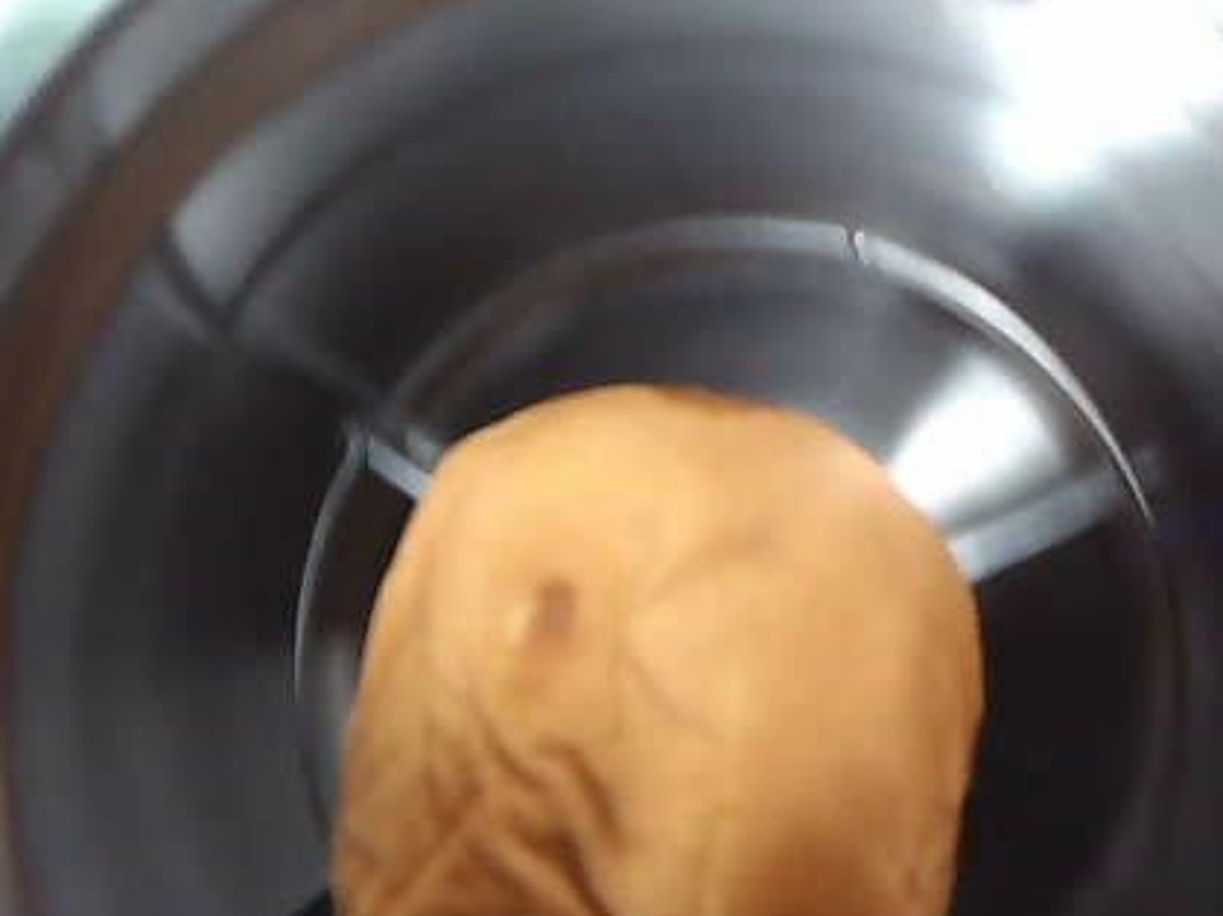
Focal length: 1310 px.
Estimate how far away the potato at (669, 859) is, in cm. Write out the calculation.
Actual size ≈ 4.2 cm
Edge pixels: (341, 812), (948, 899)
Size in pixels = √((948 - 341)² + (899 - 812)²) = 613 px
Distance = focal length × actual size / size in pixels = 1310 × 4.2 / 613 = 9.0 cm
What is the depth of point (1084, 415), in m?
0.184
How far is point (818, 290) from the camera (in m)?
0.183
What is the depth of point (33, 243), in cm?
13.9
